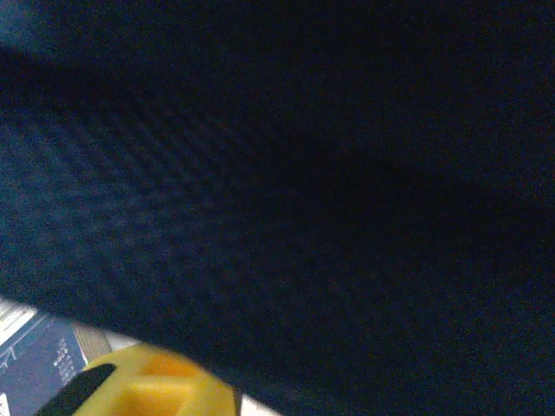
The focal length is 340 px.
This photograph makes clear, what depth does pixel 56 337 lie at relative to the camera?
17.4cm

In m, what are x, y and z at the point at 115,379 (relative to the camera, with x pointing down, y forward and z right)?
(0.031, 0.060, -0.028)

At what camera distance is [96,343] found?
0.169 meters

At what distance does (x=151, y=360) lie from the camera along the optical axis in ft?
0.224

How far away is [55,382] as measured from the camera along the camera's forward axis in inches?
6.34

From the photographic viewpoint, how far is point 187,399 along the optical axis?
55mm

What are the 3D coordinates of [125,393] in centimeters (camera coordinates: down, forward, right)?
(3.2, 5.8, -2.6)

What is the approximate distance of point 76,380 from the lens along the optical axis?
0.059 m

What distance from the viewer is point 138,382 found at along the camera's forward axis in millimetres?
59

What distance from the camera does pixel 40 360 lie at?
171 millimetres

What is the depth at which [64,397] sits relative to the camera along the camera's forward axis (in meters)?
0.055

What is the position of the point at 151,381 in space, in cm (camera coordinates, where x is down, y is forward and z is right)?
(3.1, 5.9, -2.2)
